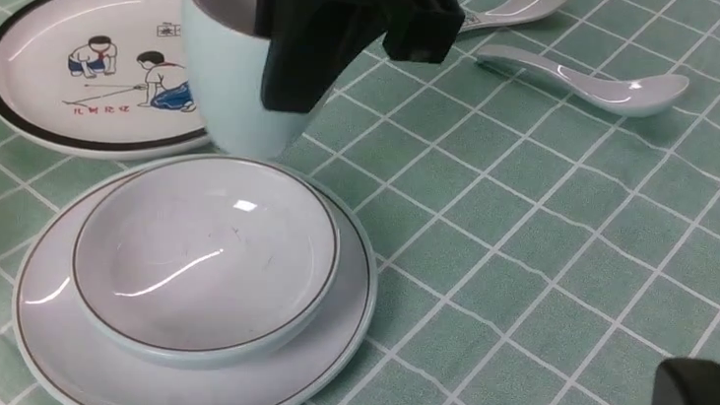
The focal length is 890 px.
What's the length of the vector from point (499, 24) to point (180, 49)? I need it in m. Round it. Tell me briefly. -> Roughly 0.23 m in a straight line.
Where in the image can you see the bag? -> The camera can't see the bag from here.
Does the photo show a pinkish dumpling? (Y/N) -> N.
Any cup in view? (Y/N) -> Y.
